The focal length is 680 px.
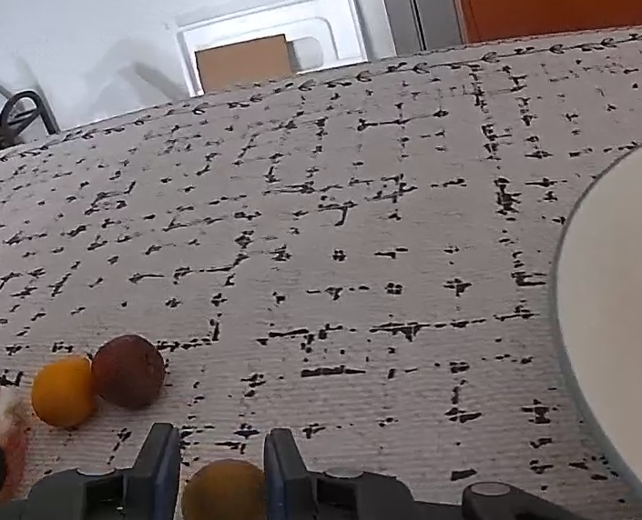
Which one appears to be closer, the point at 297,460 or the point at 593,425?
the point at 297,460

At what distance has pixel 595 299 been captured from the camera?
0.167 metres

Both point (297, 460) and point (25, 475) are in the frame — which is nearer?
point (297, 460)

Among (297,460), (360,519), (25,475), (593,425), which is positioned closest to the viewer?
(360,519)

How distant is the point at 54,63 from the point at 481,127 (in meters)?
1.701

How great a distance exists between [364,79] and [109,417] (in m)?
0.286

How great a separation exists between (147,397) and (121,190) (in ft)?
0.620

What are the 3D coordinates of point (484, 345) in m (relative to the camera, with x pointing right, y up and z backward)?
(0.051, -0.026, -0.208)

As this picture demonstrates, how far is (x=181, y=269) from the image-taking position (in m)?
0.279

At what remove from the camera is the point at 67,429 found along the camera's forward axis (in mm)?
219

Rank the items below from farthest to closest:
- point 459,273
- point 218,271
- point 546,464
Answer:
point 218,271, point 459,273, point 546,464

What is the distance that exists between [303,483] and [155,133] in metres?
0.379

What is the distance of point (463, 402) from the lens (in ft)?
0.628

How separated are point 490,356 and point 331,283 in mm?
70

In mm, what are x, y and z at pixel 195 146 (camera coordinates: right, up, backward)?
(-75, 69, -402)

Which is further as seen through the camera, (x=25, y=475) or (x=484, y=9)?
(x=484, y=9)

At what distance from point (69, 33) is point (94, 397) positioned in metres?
1.712

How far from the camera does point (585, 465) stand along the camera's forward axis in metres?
0.163

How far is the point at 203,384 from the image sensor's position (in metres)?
0.224

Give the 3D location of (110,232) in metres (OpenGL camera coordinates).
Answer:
(-0.106, 0.014, -0.333)

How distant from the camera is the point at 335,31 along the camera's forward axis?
5.226 ft

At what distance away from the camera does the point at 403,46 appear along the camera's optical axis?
1597 millimetres

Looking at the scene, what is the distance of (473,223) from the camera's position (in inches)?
10.27
